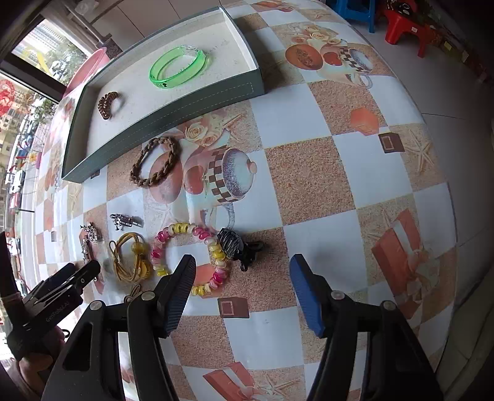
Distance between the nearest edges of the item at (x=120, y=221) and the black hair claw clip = 8.7 centimeters
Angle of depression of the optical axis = 76°
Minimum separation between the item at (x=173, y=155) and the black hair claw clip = 7.7 centimeters
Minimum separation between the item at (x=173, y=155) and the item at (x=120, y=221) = 3.3 centimeters
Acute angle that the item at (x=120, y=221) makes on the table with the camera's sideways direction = 2°
